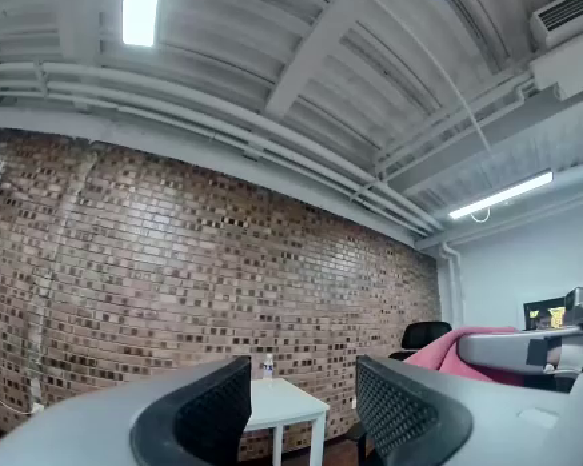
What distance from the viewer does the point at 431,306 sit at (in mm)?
2650

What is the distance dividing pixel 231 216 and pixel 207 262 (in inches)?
15.75

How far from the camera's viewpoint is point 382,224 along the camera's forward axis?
246.9 centimetres

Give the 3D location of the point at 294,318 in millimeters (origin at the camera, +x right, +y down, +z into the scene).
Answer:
(18, 674, 1504)

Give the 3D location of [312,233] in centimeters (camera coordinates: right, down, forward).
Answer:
(19.8, -0.3, 188.7)

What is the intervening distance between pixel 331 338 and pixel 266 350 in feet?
2.049

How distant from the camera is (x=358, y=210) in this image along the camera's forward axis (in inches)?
90.74

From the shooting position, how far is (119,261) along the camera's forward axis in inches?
41.81

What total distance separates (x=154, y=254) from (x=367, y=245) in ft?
6.775

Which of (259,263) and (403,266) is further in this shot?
(403,266)

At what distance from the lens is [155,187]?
132.8cm

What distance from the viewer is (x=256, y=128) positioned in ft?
5.343

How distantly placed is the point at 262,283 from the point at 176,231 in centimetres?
71.6

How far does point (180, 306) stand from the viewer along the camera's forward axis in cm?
115.7

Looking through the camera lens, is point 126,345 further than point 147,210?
No

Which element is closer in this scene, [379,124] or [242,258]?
[242,258]

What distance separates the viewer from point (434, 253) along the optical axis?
116.76 inches

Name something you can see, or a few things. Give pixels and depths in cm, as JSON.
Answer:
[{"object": "white table", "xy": [282, 401], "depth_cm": 86.6}]
